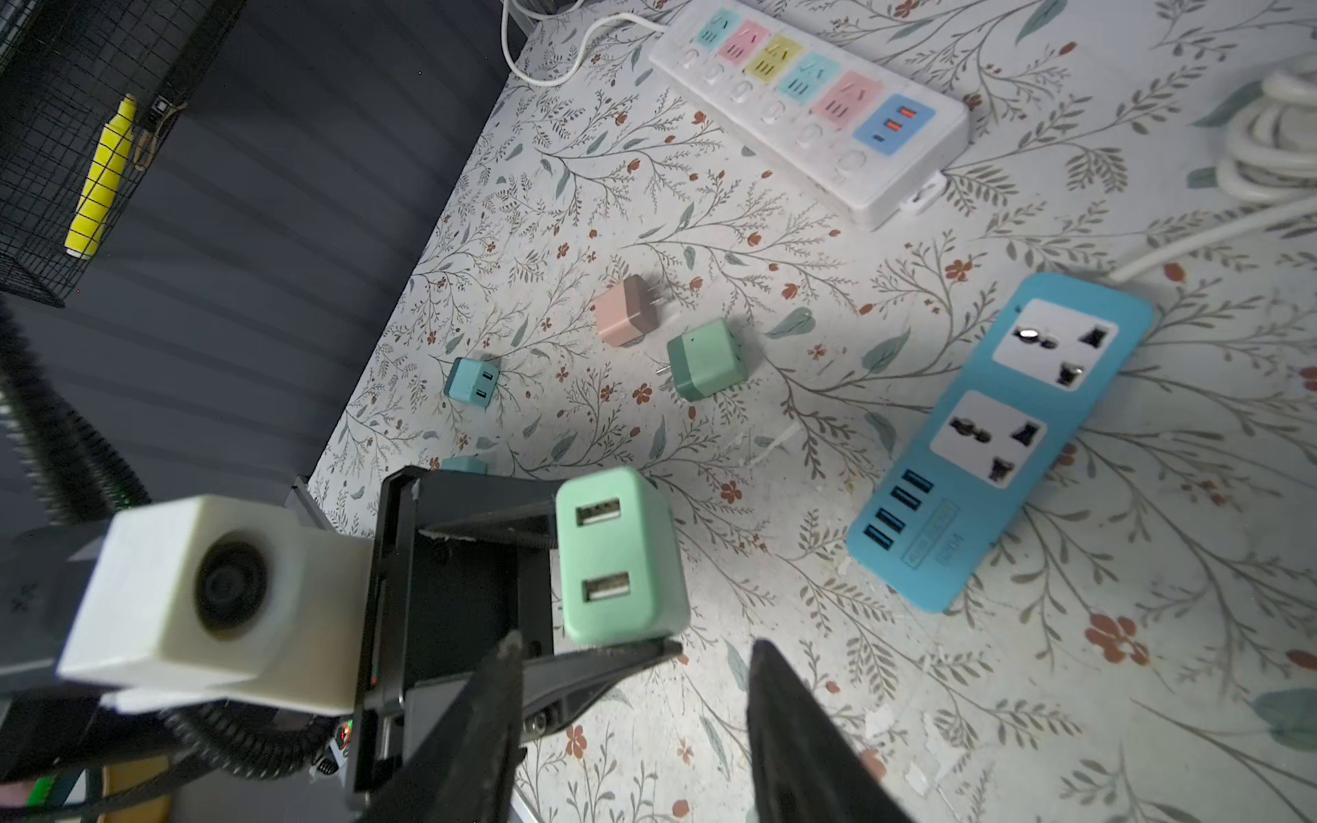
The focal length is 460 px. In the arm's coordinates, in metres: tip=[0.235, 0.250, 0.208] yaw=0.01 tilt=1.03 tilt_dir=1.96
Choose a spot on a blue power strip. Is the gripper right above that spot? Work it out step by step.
Blue power strip: at (997, 441)
Spot straight below the gripper: (825, 645)
Gap right in the image ≈ 0.096 m
Gap up in the image ≈ 0.078 m
Image right, in the arm's axes = (cos(yaw), sin(yaw)) = (cos(0.01), sin(0.01)) = (1.000, 0.010)
Image up, in the arm's axes = (-sin(yaw), cos(yaw)) = (-0.010, 1.000)
Move = gap right × image right + gap up × image up = 0.096 × (1.000, 0.010) + 0.078 × (-0.010, 1.000) = (0.095, 0.079) m
Target = tip + move = (0.235, 0.250) + (0.095, 0.079) = (0.330, 0.329) m
Distance to move = √(0.095² + 0.079²) = 0.124 m
Lined up (within 0.02 m)? 0.124 ≥ 0.02, so no
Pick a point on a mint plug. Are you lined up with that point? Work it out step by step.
Mint plug: at (617, 555)
Spot straight below the gripper: (825, 645)
Gap right in the image ≈ -0.016 m
Gap up in the image ≈ 0.023 m
Image right, in the arm's axes = (cos(yaw), sin(yaw)) = (cos(0.01), sin(0.01)) = (1.000, 0.010)
Image up, in the arm's axes = (-sin(yaw), cos(yaw)) = (-0.010, 1.000)
Move = gap right × image right + gap up × image up = -0.016 × (1.000, 0.010) + 0.023 × (-0.010, 1.000) = (-0.016, 0.023) m
Target = tip + move = (0.235, 0.250) + (-0.016, 0.023) = (0.219, 0.273) m
Distance to move = √((-0.016)² + 0.023²) = 0.028 m
Lined up (within 0.02 m)? 0.028 ≥ 0.02, so no
